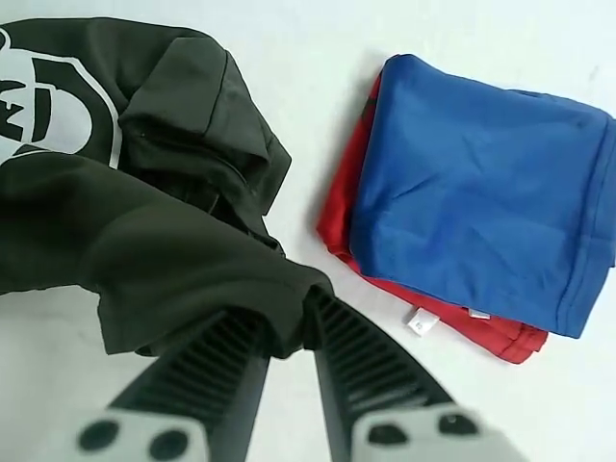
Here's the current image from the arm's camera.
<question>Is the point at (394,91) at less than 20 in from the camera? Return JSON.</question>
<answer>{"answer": true}</answer>
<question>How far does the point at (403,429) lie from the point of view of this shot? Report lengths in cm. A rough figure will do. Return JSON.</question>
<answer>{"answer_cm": 7}</answer>
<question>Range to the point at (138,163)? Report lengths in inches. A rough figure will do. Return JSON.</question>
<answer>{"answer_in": 9}</answer>
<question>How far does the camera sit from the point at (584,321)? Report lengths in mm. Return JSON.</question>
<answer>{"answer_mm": 259}</answer>
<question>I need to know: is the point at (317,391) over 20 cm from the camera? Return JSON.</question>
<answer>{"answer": true}</answer>
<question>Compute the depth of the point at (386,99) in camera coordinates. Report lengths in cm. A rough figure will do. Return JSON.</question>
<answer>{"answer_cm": 26}</answer>
